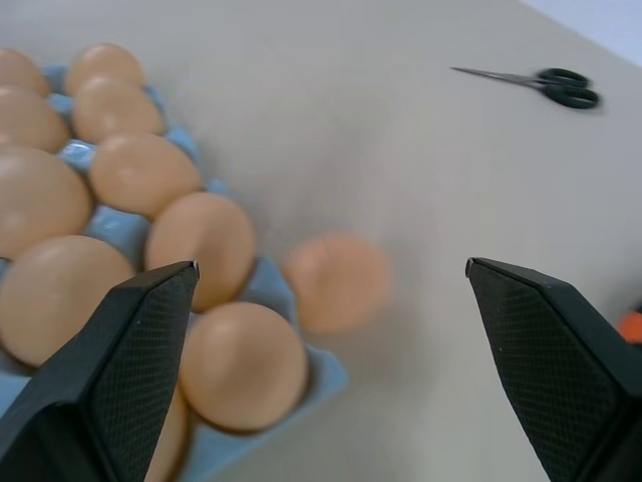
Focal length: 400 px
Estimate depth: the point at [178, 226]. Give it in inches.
5.8 inches, roughly.
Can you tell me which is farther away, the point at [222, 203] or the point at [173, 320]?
the point at [222, 203]
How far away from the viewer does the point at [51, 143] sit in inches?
About 7.0 inches from the camera.
